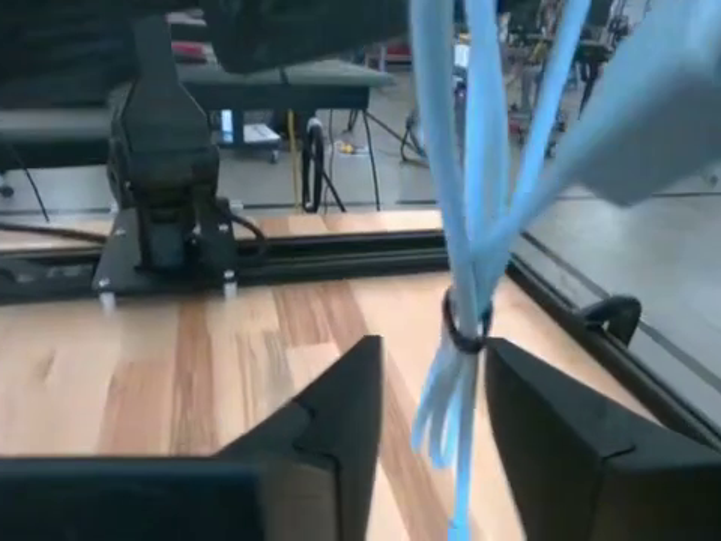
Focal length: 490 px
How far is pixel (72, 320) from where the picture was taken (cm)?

Somewhere near 42.7 centimetres.

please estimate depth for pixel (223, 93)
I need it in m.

About 0.798 metres.

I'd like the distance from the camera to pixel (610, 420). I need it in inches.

It's roughly 2.6 inches from the lens.

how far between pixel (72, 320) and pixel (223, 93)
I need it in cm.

49.6 centimetres or so.

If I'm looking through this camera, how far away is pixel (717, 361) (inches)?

Roughly 76.1 inches from the viewpoint.

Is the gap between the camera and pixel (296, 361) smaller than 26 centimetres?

No.

